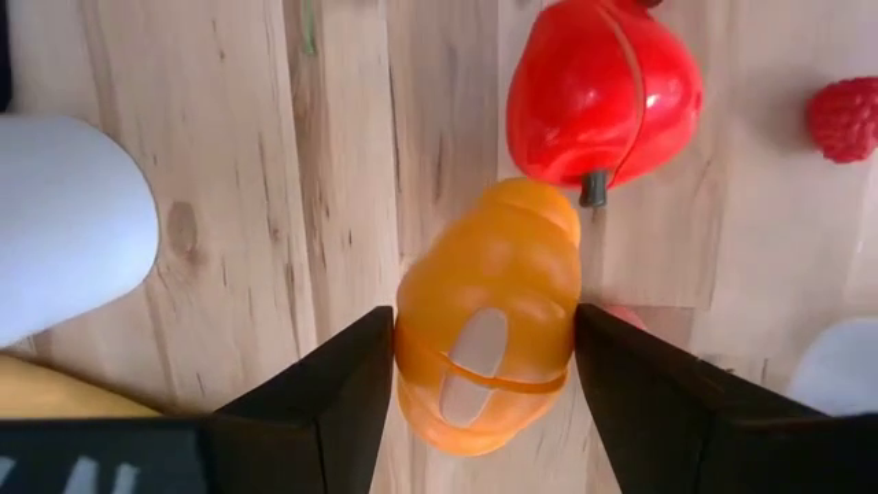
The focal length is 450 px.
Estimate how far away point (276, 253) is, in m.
0.210
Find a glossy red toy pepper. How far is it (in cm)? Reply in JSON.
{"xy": [605, 91], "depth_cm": 12.2}
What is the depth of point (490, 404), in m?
0.092
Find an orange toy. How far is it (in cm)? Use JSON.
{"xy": [489, 290], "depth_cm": 9.0}
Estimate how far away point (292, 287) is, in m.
0.214
